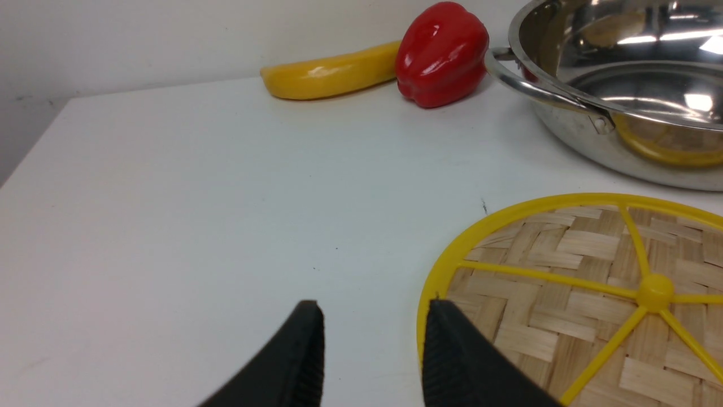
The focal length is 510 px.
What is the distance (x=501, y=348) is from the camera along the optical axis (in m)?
0.259

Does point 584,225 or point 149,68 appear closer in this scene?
point 584,225

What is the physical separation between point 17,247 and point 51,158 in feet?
0.398

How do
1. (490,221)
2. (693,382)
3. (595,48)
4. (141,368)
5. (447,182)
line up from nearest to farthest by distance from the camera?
(693,382)
(141,368)
(490,221)
(447,182)
(595,48)

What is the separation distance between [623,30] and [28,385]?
52.3cm

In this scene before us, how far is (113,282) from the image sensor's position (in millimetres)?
335

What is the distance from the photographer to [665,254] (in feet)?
0.967

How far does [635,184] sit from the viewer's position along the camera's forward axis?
0.361 meters

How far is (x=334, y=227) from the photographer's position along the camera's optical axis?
36.1 cm

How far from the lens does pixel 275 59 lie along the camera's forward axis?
546 millimetres

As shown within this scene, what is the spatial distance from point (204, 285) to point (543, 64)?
1.068 feet

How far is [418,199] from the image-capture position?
0.378 meters

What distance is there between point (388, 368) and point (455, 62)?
28.2 cm

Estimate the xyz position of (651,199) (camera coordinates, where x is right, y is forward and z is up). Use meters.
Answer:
(0.185, 0.329, 0.006)

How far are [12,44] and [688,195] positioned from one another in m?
0.612

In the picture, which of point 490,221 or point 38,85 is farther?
point 38,85

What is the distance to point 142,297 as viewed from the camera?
32.4 centimetres

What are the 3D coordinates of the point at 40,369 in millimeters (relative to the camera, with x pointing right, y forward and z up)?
(-181, 287, -90)

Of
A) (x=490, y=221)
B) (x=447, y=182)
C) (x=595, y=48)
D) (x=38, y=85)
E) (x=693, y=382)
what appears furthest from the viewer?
(x=38, y=85)

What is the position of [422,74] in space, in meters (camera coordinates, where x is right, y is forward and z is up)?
(0.052, 0.449, 0.119)

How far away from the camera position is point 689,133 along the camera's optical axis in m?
0.293

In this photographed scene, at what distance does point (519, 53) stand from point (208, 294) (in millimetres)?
275
